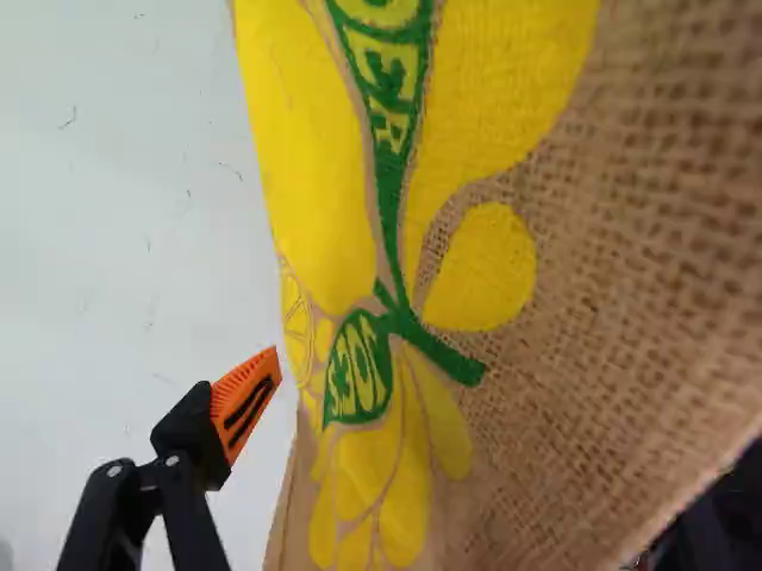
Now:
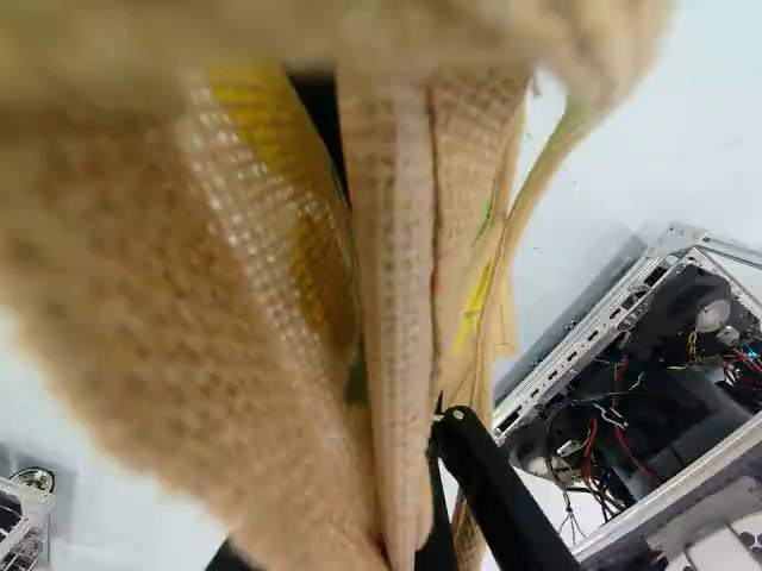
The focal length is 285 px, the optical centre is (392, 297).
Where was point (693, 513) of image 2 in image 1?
out of view
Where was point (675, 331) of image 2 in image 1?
out of view
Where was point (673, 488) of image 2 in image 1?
out of view
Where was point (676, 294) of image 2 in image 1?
out of view
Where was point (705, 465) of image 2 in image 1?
out of view
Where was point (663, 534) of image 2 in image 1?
out of view
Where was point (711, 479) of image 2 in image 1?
out of view
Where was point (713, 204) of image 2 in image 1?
out of view
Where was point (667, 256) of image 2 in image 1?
out of view
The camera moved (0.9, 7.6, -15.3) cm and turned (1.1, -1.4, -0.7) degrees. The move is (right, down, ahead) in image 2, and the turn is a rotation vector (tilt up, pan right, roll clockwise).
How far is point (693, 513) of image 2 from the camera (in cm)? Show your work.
Match in image 1: out of view, so can't triangulate
Depth ≈ 29.4 cm
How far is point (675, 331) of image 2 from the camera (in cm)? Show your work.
Match in image 1: out of view, so can't triangulate
Depth ≈ 42.4 cm
